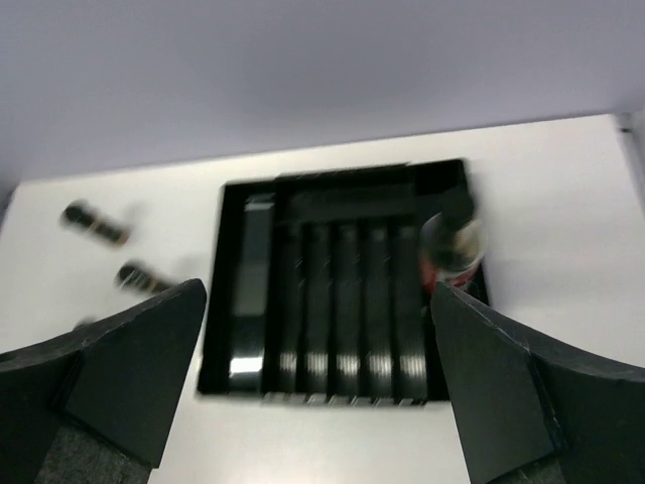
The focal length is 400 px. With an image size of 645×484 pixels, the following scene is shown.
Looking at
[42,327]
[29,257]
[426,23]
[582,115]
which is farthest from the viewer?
[29,257]

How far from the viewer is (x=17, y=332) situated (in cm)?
66.7

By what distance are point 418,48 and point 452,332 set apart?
0.470 m

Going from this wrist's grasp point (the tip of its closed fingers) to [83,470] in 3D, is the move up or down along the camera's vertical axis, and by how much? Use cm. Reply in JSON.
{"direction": "down", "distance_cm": 2.9}

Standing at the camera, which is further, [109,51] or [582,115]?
[582,115]

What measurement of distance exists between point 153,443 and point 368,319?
460 mm

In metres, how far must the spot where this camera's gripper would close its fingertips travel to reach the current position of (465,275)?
0.309

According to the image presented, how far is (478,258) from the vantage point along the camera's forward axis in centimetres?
40.2

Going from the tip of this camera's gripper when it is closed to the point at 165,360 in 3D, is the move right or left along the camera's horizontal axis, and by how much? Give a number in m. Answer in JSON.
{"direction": "left", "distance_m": 0.043}

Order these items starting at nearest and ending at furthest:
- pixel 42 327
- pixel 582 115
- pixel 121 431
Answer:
pixel 121 431 → pixel 582 115 → pixel 42 327

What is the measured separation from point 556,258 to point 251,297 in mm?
439

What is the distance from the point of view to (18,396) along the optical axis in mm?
63

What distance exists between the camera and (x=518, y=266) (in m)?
0.545

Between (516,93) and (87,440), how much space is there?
0.641 meters

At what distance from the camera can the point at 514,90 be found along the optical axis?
567 millimetres

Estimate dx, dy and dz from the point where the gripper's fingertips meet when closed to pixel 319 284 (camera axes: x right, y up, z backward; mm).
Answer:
(-10, -47, -437)

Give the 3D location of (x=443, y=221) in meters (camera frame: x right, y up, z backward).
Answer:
(0.097, 0.016, -0.339)

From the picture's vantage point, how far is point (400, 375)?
520mm

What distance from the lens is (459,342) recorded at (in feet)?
0.381

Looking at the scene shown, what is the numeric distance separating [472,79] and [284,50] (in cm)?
26.0

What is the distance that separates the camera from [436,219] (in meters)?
0.379

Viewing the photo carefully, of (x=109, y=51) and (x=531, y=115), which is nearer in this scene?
(x=109, y=51)

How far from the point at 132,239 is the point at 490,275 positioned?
58.7cm

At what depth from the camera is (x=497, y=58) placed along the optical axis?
515mm

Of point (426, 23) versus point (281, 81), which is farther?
point (281, 81)

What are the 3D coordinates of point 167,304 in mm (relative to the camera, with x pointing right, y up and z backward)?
(-49, -19, -119)

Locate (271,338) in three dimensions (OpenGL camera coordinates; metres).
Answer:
(-0.083, -0.138, -0.557)
